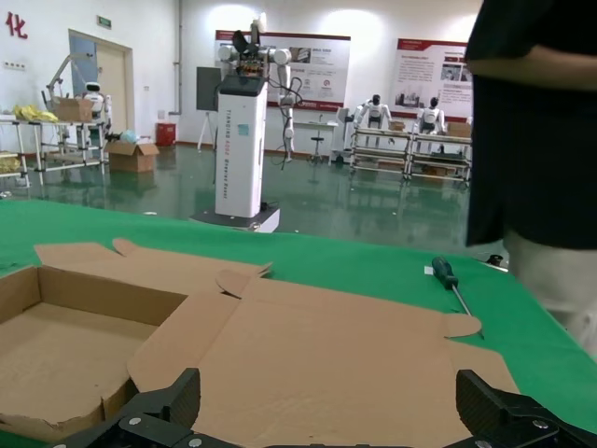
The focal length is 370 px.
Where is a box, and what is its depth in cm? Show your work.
Position in the image: (133, 158)
Edges: (110, 156), (154, 158)
Size in pixels = √((154 − 110)² + (158 − 156)²) = 44 px
Real size ≈ 60.5 cm
Depth = focal length × real size ÷ size in pixels = 370 × 60.5 ÷ 44 = 508.8 cm
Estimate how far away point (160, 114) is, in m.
6.82
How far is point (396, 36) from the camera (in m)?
6.06
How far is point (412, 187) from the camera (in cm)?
554.2
